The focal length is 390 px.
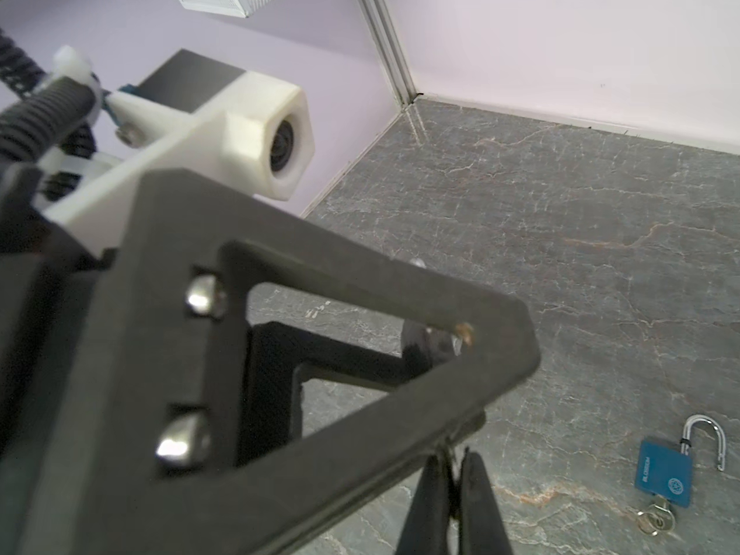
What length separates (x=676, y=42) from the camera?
0.392 m

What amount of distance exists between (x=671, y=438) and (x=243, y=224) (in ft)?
1.240

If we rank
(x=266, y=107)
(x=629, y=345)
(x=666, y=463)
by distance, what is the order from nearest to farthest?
1. (x=266, y=107)
2. (x=666, y=463)
3. (x=629, y=345)

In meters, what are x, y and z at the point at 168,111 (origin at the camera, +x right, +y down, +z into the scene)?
(-0.057, -0.046, 0.128)

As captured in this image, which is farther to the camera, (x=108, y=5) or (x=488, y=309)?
(x=108, y=5)

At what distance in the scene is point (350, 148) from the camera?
0.726 metres

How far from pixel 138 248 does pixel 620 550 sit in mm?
368

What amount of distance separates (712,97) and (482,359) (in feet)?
1.834

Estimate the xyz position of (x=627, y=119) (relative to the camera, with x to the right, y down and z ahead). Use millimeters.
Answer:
(368, -212, 492)

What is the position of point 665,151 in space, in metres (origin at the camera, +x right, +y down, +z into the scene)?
(0.384, -0.154, 0.439)

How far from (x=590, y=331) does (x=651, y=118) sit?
0.321 metres

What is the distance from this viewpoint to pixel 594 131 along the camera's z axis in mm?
511

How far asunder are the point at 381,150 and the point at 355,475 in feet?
2.249

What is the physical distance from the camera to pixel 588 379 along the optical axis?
350 millimetres

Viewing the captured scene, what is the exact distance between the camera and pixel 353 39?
69.7 cm

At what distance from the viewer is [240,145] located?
0.130m

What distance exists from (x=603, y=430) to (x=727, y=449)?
0.309 feet

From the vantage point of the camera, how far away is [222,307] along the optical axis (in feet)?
0.244

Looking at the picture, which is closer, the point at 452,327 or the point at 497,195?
the point at 452,327

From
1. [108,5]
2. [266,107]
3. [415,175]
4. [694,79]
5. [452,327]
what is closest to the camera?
[452,327]

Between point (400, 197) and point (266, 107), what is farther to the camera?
point (400, 197)

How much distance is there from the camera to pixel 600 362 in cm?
35.2

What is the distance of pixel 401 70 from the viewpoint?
0.754 meters
